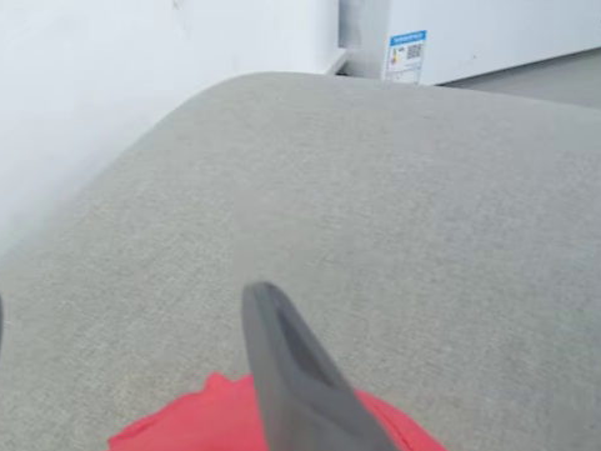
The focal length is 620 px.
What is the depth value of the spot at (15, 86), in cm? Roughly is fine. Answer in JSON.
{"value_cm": 57}
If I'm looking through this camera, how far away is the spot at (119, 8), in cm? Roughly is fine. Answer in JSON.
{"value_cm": 69}
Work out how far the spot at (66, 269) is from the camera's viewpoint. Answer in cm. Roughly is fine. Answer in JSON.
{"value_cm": 40}
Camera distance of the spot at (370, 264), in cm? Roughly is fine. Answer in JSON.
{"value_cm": 39}
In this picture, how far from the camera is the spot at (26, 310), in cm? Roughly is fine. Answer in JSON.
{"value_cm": 37}
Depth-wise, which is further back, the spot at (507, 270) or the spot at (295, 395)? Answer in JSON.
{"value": "spot at (507, 270)"}
